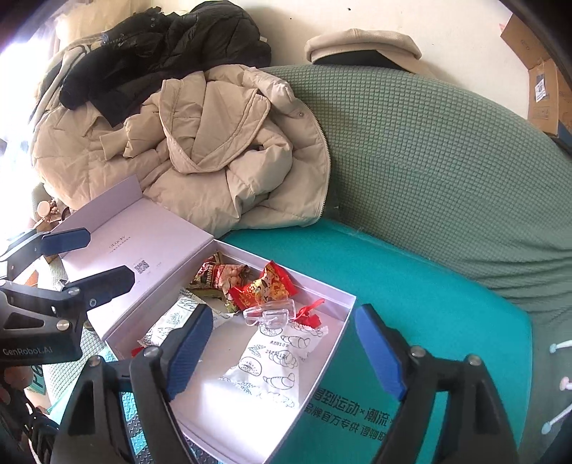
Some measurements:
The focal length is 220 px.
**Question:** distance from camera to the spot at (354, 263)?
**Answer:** Close to 35.3 cm.

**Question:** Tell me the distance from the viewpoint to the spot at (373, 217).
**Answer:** Around 41.1 cm.

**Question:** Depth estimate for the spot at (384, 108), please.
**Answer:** It's 28.3 cm away.

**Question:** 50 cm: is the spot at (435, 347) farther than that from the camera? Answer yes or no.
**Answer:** no

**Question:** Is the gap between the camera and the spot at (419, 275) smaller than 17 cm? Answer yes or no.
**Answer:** no

